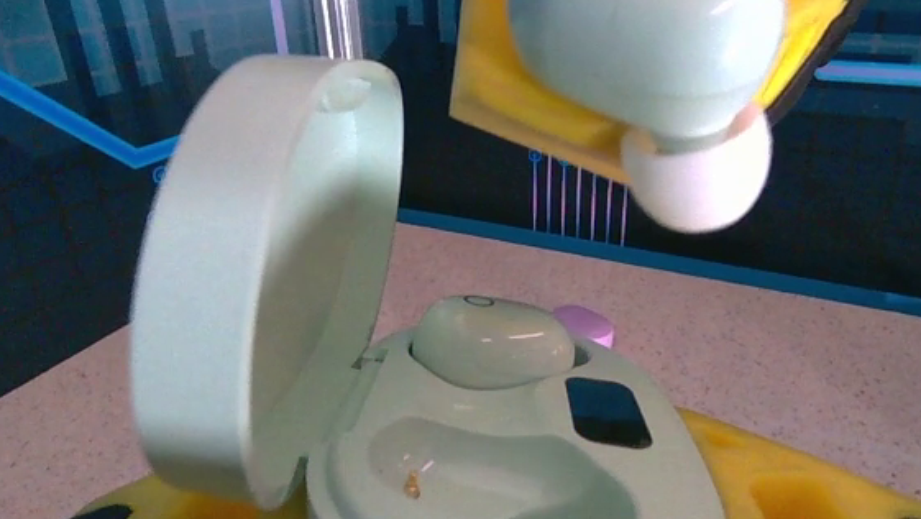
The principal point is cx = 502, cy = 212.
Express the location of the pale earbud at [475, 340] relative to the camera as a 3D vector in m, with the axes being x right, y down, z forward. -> -0.003, 0.016, 0.077
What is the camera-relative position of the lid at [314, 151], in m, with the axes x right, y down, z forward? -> -0.021, -0.007, 0.070
